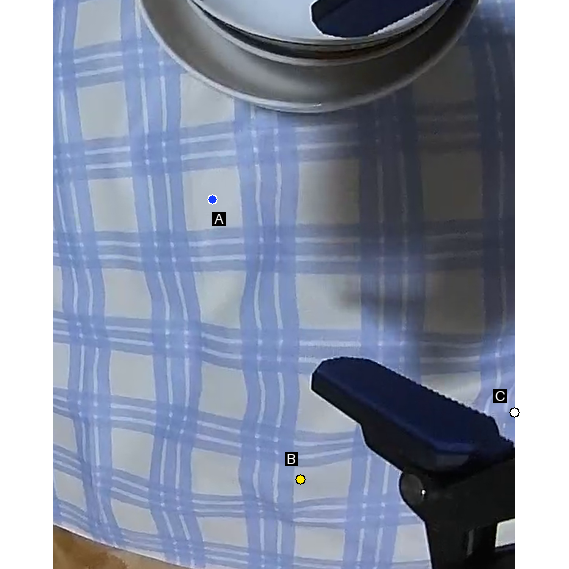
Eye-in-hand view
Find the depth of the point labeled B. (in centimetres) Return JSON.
{"value_cm": 22.4}

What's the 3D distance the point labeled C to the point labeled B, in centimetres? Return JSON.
{"value_cm": 11.2}

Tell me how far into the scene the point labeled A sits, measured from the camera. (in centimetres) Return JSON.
{"value_cm": 21.1}

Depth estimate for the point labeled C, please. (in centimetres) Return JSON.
{"value_cm": 19.9}

